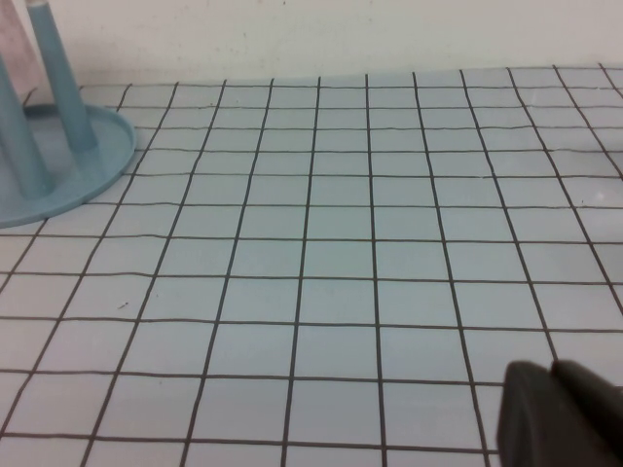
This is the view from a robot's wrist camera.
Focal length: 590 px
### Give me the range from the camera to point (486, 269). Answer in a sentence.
It's 13.7 inches away.

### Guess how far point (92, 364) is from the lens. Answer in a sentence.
It's about 11.8 inches away.

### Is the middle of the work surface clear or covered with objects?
Clear

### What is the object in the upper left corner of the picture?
A light blue stand with a rounded base

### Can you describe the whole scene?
A pale surface marked with a grid of dark lines fills most of the view, with a plain whitish area behind it. A light blue stand with upright posts on a rounded base is partly visible at the upper left. A dark, blurry shape, probably part of the gripper, shows at the lower right.

